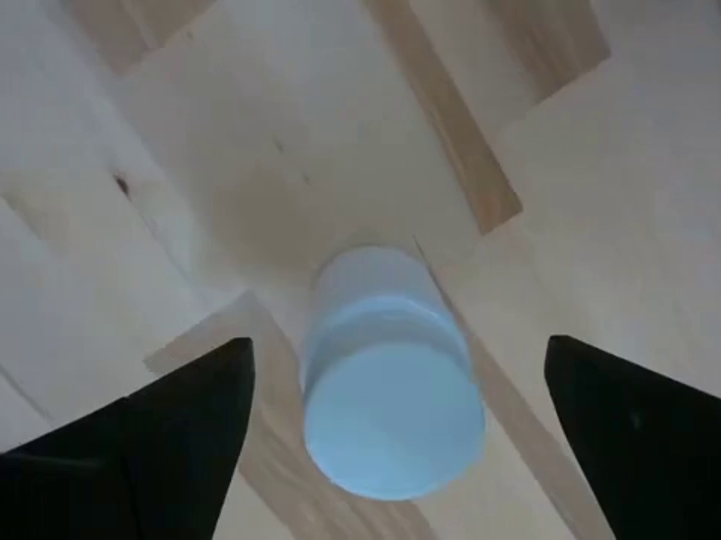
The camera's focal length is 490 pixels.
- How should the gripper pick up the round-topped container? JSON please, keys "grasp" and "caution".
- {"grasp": "center it between the fingers and close on opposite sides", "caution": "close gently so it doesn't tip or get crushed"}
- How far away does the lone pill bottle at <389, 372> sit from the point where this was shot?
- 0.090 meters
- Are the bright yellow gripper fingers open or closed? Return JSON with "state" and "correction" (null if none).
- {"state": "open", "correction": "the fingers are black, not bright yellow"}
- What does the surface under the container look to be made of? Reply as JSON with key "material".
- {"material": "wood"}
